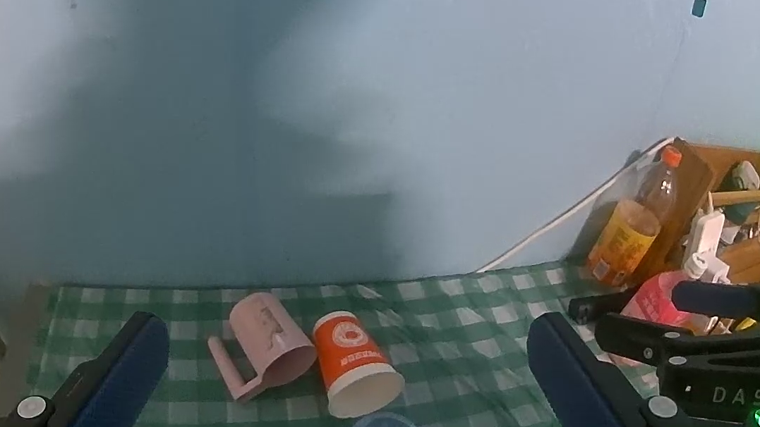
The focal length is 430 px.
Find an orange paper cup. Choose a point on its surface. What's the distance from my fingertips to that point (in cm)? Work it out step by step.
Where the fingertips would meet: at (344, 299), depth ≈ 13.1 cm
Orange paper cup: at (362, 382), depth ≈ 40.7 cm
Ahead = object depth - fingertip depth = 40.7 - 13.1 = 27.6 cm
Right of the fingertips ≈ 1.7 cm
Down from the fingertips ≈ 16.4 cm
Distance = sqrt(ahead^2 + right^2 + down^2) = sqrt(27.6^2 + 1.7^2 + 16.4^2) = 32.1 cm
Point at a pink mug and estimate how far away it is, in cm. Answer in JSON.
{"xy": [279, 354], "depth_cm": 42.7}
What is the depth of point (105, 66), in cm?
36.3
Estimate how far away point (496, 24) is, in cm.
40.5
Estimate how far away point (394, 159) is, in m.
0.491
